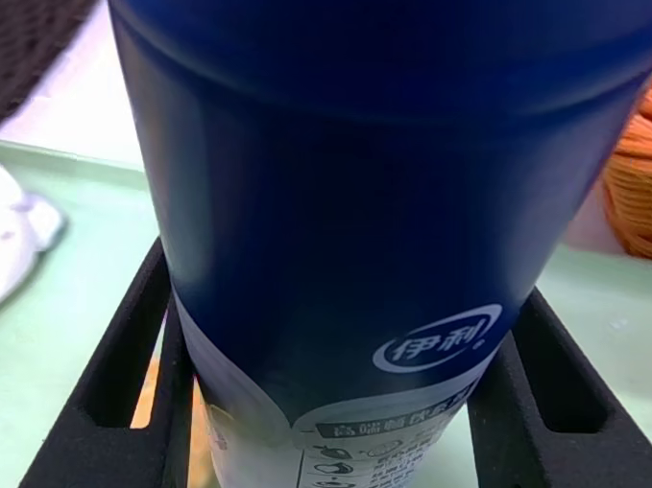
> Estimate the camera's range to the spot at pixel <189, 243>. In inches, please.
2.8
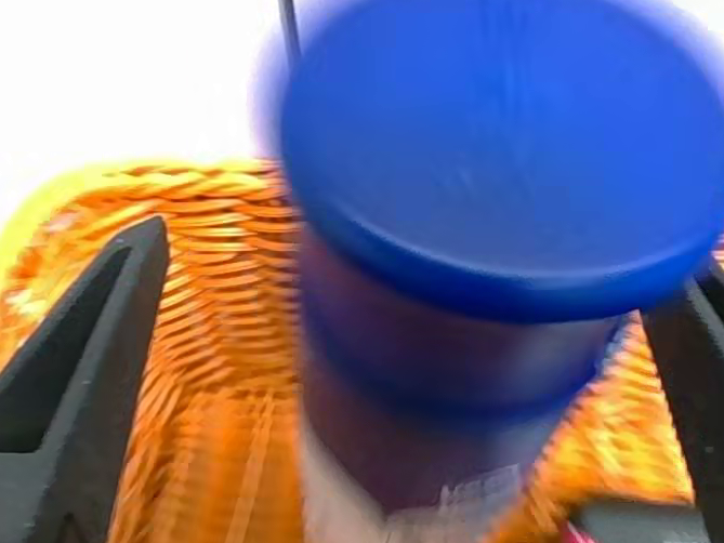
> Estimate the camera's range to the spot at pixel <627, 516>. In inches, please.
7.3
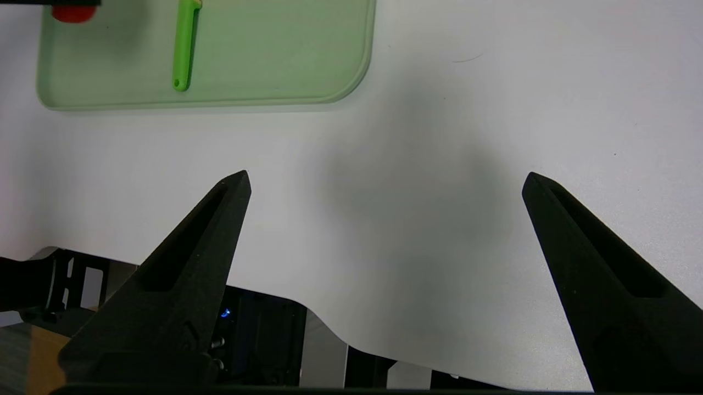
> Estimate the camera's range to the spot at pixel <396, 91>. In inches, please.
9.5
